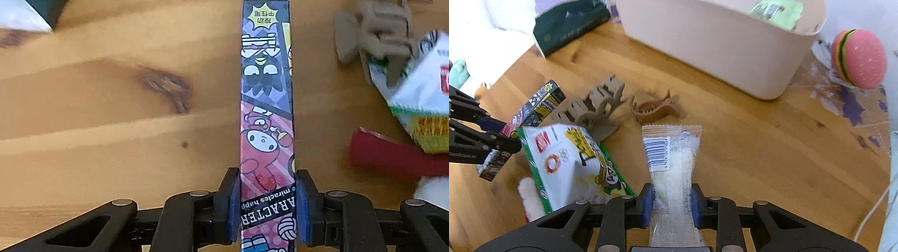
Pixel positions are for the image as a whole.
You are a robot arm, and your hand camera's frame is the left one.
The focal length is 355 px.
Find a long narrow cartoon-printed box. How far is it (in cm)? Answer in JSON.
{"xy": [267, 87], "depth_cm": 15.1}
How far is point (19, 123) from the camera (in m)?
0.202
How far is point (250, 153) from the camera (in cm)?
14.1
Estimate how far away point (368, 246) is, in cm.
7.4
